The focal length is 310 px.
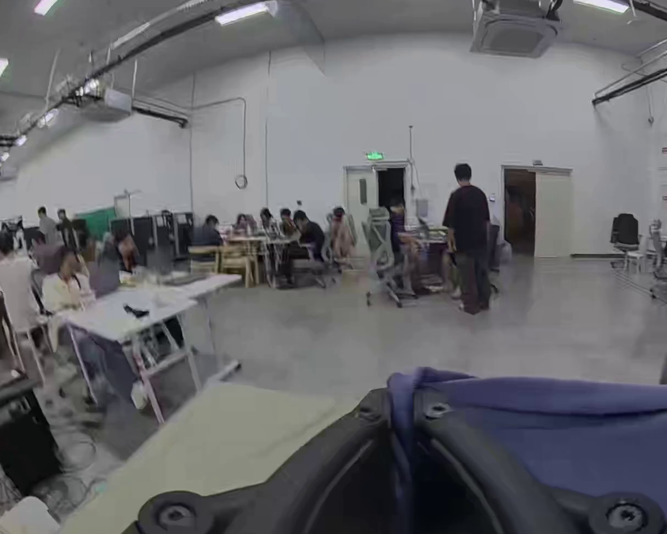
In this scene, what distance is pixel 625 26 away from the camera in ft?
9.90

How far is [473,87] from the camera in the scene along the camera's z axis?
562.7 centimetres

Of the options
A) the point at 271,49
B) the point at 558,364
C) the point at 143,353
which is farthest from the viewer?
the point at 271,49

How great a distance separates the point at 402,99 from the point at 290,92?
2728 millimetres

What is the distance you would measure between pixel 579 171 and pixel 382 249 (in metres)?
5.46

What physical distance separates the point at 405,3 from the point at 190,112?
248.64 inches

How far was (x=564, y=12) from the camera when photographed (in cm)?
353.9

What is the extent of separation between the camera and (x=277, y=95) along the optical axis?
6.94m

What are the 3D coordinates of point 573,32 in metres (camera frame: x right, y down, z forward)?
(4.965, -5.241, 4.079)

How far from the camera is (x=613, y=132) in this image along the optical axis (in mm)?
4730

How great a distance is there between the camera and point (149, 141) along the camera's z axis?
27.189 ft

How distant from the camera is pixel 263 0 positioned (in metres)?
2.78

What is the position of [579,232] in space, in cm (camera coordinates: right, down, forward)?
(555.6, -75.5, 555.9)

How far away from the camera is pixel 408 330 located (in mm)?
2997

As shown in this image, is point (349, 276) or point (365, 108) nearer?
point (349, 276)

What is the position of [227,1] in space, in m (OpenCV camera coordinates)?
(-2.175, -4.616, 4.096)

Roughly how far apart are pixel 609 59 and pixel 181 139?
11.59 m

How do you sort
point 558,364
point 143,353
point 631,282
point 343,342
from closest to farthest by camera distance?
point 143,353 < point 558,364 < point 343,342 < point 631,282

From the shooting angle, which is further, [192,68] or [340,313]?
[192,68]

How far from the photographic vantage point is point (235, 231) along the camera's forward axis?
5.91 meters

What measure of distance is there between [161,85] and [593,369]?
1149.3cm

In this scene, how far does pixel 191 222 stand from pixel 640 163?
1182.9 centimetres

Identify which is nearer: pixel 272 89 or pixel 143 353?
pixel 143 353
